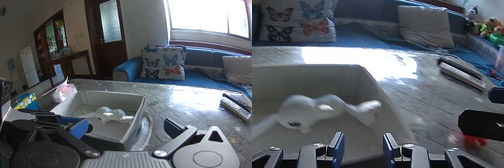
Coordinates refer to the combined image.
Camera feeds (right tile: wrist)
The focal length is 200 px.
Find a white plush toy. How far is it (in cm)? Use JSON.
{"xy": [309, 112], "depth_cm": 26.4}
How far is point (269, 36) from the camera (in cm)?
129.0
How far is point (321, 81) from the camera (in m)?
0.338
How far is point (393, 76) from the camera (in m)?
0.484
